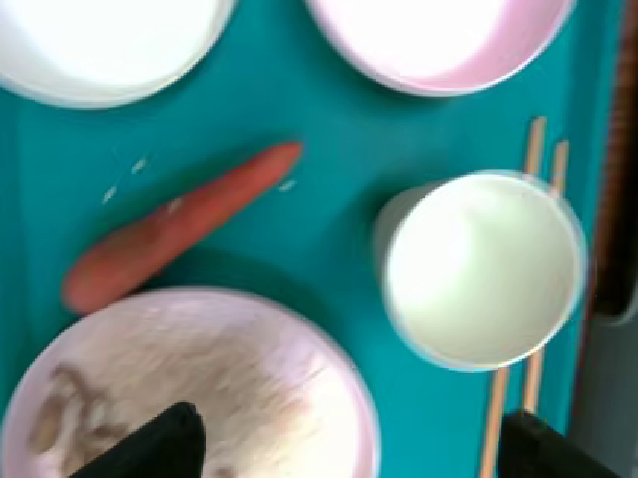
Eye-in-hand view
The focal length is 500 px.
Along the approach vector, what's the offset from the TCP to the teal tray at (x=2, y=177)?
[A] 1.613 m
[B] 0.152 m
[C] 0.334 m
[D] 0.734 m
B
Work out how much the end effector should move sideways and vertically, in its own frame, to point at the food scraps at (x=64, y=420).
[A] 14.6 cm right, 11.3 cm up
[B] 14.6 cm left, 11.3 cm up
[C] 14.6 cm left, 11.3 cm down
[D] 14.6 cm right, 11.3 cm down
C
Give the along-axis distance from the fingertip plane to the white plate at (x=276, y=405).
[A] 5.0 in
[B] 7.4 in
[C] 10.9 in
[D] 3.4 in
A
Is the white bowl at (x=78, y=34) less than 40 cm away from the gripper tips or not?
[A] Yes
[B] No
A
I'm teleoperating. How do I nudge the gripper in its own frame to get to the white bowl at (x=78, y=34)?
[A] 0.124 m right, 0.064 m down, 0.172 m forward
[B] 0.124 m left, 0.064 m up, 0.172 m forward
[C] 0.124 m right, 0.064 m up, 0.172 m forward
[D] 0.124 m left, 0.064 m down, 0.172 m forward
B
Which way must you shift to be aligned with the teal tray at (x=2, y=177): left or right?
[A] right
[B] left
B
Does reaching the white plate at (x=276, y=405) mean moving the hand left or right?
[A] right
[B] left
B
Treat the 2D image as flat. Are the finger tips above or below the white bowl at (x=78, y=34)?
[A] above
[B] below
B
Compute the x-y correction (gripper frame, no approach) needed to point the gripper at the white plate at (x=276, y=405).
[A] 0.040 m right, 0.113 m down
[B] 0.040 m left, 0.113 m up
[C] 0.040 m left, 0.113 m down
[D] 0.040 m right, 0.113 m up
C
